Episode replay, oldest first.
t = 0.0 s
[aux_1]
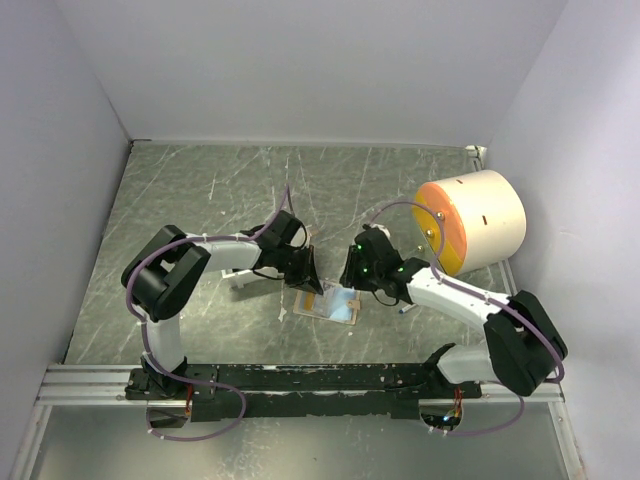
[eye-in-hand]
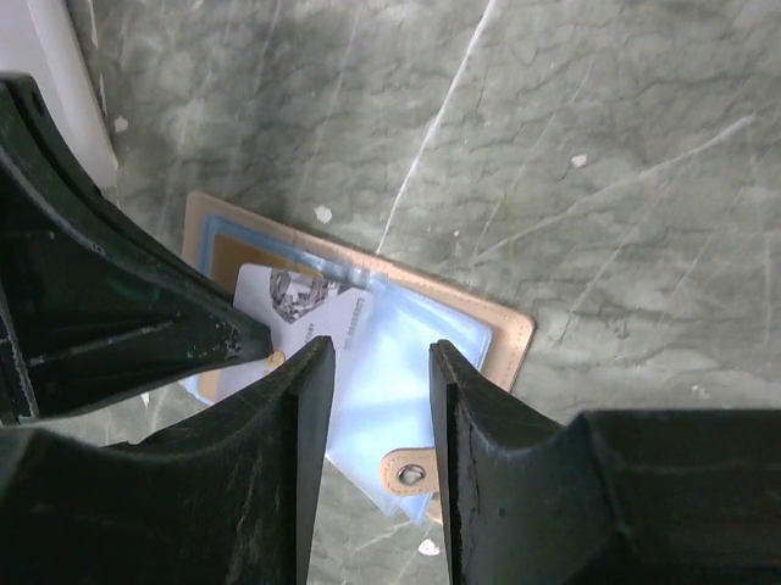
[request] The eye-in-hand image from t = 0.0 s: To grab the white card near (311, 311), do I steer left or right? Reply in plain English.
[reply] Relative to my fingers, the white card near (311, 311) is on my left.
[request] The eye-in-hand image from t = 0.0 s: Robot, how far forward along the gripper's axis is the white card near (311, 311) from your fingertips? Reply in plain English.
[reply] The approach depth from the fingertips to the white card near (311, 311) is about 3.5 centimeters.
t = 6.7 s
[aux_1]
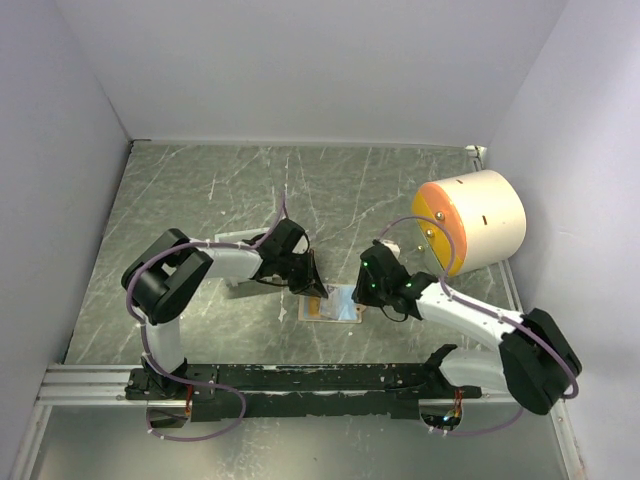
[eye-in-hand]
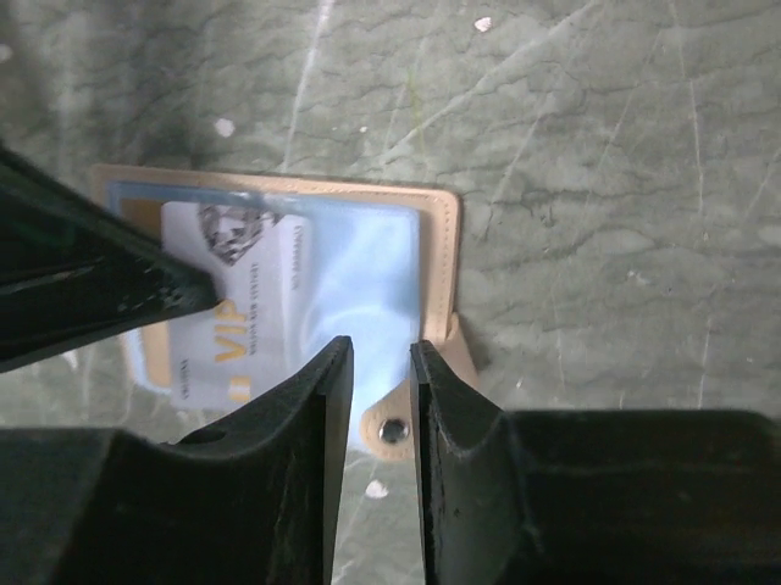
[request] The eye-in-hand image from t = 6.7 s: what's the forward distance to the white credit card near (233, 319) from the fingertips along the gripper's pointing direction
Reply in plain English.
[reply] The axial distance from the jaws to the white credit card near (233, 319) is 3.0 centimeters.
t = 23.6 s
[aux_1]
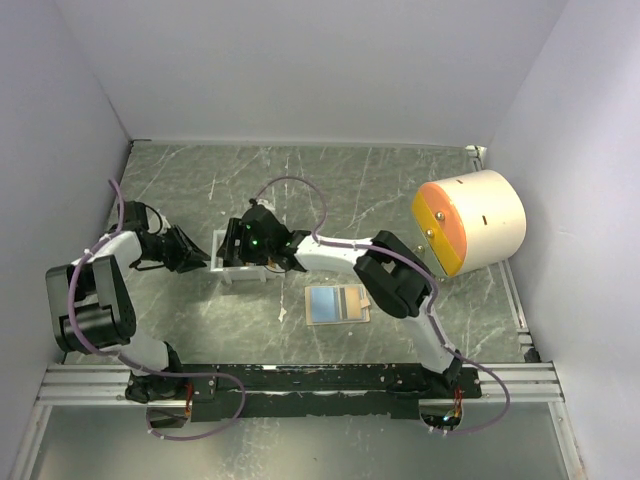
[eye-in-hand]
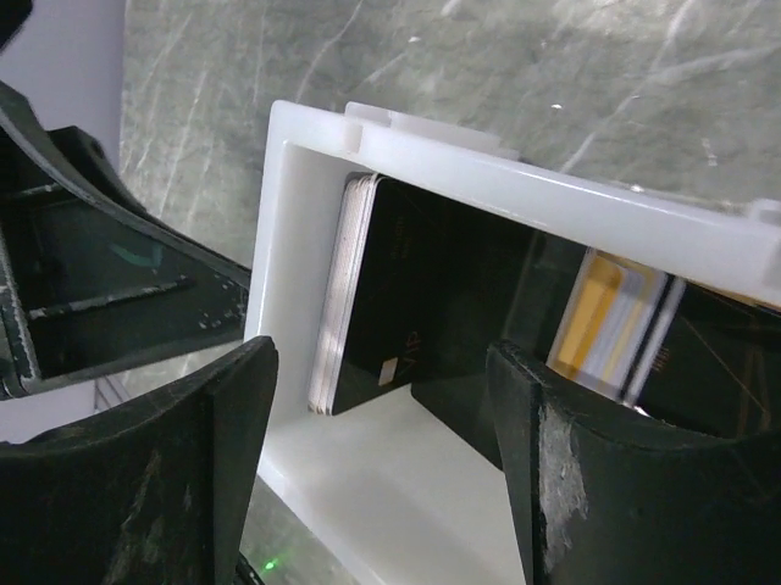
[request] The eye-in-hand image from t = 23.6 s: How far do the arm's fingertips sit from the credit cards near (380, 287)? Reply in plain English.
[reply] Distance from the claw tips to the credit cards near (380, 287) is estimated at 2.1 centimeters.
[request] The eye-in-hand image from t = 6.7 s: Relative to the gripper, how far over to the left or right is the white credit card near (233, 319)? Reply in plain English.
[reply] Laterally, the white credit card near (233, 319) lies away from the gripper tips by 6.3 centimeters to the left.
